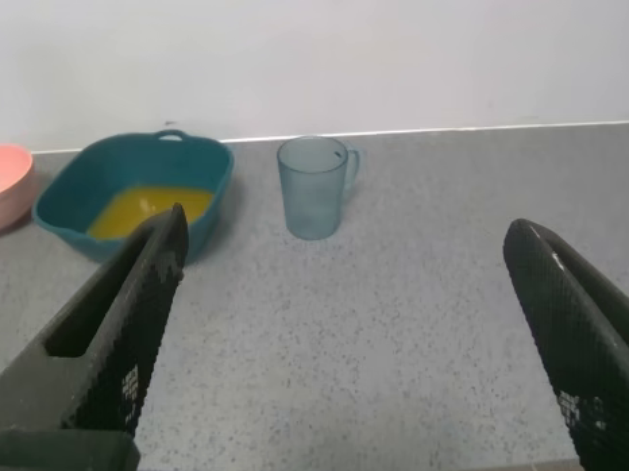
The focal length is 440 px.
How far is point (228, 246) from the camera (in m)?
0.564
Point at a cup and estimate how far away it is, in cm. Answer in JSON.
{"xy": [315, 188], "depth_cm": 50.6}
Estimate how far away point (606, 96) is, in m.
0.771
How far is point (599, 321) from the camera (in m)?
0.085
